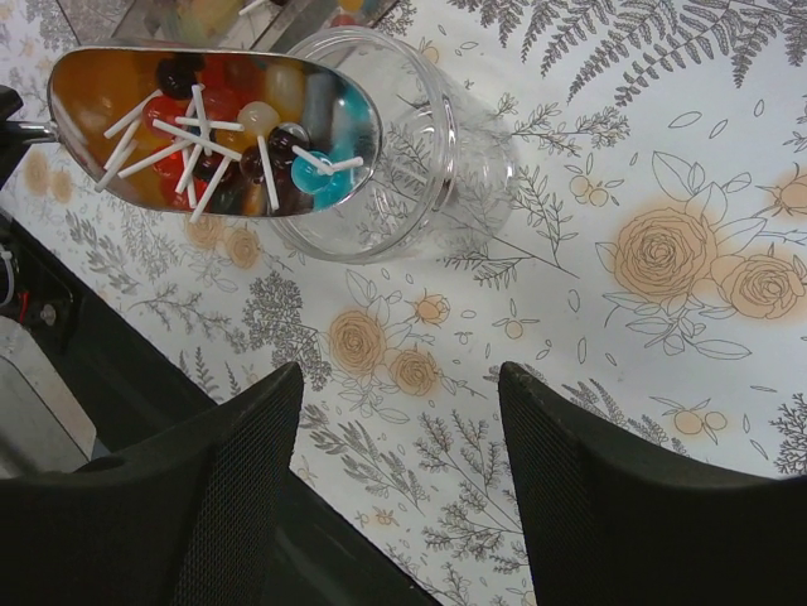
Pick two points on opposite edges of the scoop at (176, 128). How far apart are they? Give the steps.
Real size ≈ 11.8 cm
Opposite edges: (51, 119), (379, 143)
Apparent size = √((379 - 51)² + (143 - 119)²) = 329 px
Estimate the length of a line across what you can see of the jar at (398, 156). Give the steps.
Real size ≈ 7.2 cm
Opposite edges: (387, 259), (410, 47)
Apparent size = √((410 - 387)² + (259 - 47)²) = 213 px
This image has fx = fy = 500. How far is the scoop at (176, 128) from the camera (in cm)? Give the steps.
Distance = focal length · real size / apparent size = 500 · 11.8 / 329 = 17.9 cm
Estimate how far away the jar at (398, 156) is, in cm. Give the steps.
Distance = focal length · real size / apparent size = 500 · 7.2 / 213 = 16.9 cm
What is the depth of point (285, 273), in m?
0.32
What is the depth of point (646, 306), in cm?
22.6
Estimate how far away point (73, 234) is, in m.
0.42
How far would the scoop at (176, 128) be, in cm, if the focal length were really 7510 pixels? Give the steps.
Distance = focal length · real size / apparent size = 7510 · 11.8 / 329 = 269.4 cm
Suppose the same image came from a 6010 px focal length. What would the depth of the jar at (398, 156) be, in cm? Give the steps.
Distance = focal length · real size / apparent size = 6010 · 7.2 / 213 = 203.2 cm
